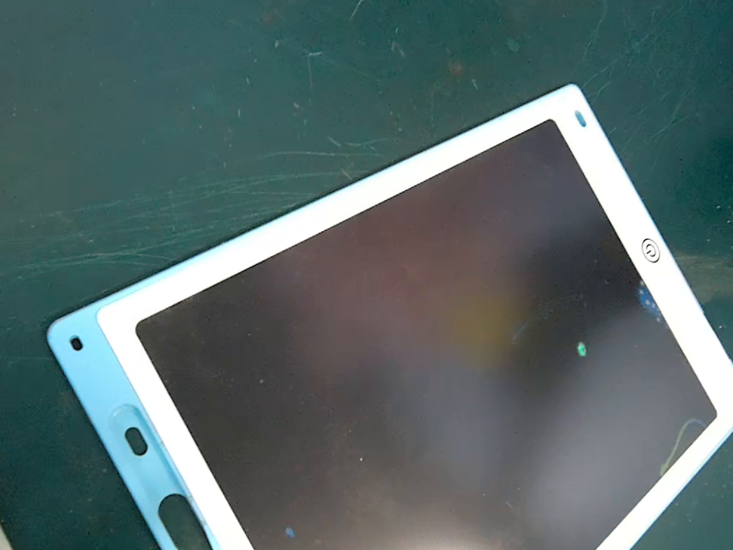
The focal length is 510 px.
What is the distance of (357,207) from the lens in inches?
8.51

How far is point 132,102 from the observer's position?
190 mm

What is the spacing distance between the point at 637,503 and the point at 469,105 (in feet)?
0.63

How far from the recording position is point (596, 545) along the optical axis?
0.704 feet

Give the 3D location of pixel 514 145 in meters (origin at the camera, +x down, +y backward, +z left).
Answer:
(-0.057, -0.267, -0.071)

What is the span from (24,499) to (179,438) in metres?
0.05

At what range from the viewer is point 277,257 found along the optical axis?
0.636 ft

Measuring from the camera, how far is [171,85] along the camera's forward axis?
0.651ft

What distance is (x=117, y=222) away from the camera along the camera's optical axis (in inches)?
6.82

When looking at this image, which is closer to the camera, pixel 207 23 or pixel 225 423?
pixel 225 423

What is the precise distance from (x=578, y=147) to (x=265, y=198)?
0.575ft

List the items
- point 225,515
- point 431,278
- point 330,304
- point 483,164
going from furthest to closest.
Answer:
point 483,164 → point 431,278 → point 330,304 → point 225,515

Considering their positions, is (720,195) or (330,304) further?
(720,195)

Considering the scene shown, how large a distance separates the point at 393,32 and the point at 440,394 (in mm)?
160

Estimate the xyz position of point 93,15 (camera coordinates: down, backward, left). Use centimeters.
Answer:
(-8.9, -19.4, 10.2)

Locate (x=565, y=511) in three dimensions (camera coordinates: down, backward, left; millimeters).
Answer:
(96, -214, -85)

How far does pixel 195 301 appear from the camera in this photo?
0.17 m

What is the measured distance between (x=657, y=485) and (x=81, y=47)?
29.9 centimetres

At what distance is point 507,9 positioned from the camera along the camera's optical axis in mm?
296

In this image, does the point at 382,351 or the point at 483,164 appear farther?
the point at 483,164

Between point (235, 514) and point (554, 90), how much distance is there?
254mm

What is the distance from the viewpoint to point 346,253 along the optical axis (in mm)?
208

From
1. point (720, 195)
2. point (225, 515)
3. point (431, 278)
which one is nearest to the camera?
point (225, 515)
